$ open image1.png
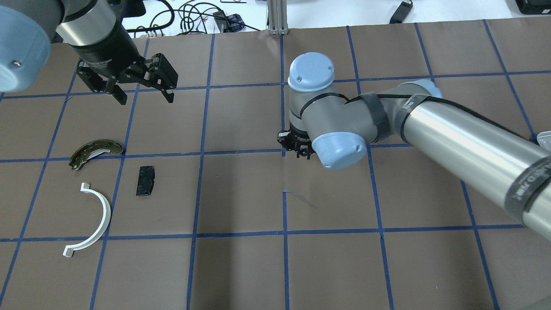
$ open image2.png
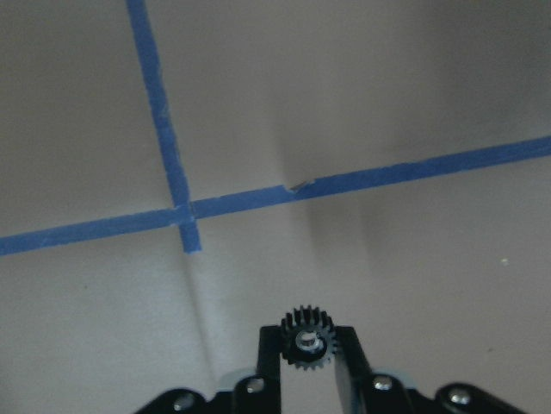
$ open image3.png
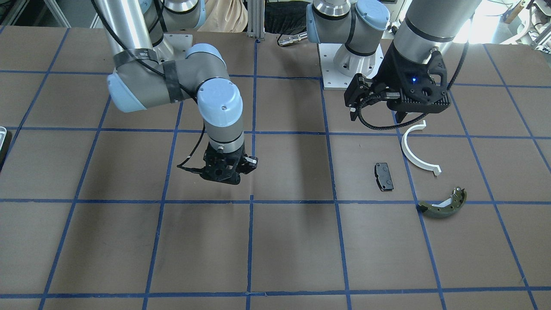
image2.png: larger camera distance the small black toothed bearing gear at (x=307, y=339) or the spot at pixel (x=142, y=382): the spot at pixel (x=142, y=382)
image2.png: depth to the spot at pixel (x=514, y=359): 22.8 cm
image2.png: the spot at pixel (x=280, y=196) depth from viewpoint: 21.2 cm
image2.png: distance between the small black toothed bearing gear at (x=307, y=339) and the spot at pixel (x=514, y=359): 15.3 cm
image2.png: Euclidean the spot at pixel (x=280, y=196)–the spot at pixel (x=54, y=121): 12.2 cm
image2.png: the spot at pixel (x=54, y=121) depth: 20.5 cm
